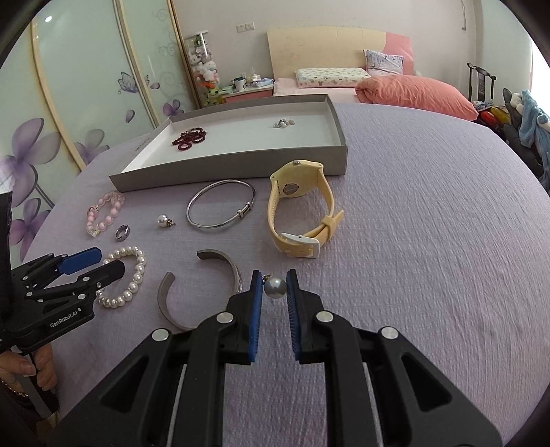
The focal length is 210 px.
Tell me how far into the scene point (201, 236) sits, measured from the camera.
18.2cm
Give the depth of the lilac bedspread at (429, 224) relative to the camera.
15.2cm
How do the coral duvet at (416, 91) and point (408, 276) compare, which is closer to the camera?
Point (408, 276)
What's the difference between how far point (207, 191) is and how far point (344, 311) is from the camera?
10.2cm
